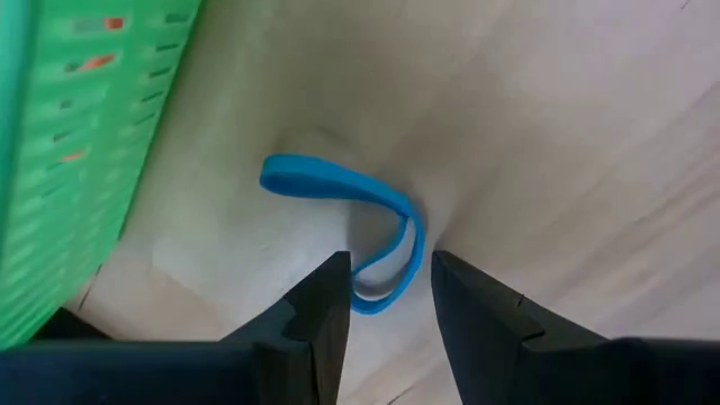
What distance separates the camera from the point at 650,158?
8.8 cm

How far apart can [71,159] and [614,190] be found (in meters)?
0.125

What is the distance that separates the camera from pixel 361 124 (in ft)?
0.321

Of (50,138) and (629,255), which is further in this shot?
(629,255)

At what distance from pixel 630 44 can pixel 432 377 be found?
115 mm

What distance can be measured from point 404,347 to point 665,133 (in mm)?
97

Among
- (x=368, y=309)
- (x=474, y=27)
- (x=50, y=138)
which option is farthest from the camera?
(x=368, y=309)

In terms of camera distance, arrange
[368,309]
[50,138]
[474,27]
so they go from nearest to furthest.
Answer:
[50,138] < [474,27] < [368,309]

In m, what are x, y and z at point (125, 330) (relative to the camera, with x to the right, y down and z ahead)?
(-0.100, 0.053, 0.153)

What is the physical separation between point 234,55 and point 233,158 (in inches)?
1.14

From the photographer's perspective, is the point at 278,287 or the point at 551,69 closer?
the point at 551,69

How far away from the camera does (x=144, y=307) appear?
14.4 cm

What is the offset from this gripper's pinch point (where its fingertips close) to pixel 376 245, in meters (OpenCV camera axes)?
(-0.006, -0.007, 0.003)

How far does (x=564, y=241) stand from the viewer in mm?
101

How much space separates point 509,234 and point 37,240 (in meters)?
0.113

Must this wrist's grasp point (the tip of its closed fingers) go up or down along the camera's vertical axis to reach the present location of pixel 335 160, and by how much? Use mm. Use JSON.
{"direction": "up", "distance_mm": 32}

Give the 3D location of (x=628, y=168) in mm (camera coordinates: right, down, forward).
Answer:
(66, -9, 90)

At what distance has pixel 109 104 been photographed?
0.074m

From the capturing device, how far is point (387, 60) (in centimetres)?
9.0

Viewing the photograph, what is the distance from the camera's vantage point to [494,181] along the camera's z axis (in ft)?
0.320

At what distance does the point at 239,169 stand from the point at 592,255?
10.5cm

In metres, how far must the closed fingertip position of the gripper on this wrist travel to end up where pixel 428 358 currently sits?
0.041

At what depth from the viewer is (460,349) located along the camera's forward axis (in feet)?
0.275

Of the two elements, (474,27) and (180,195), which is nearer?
(474,27)

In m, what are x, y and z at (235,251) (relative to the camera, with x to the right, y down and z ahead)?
(-0.043, 0.016, 0.124)

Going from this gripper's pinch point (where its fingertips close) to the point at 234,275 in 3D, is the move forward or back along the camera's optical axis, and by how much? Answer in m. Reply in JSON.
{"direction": "forward", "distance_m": 0.019}

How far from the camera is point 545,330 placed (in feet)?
0.199
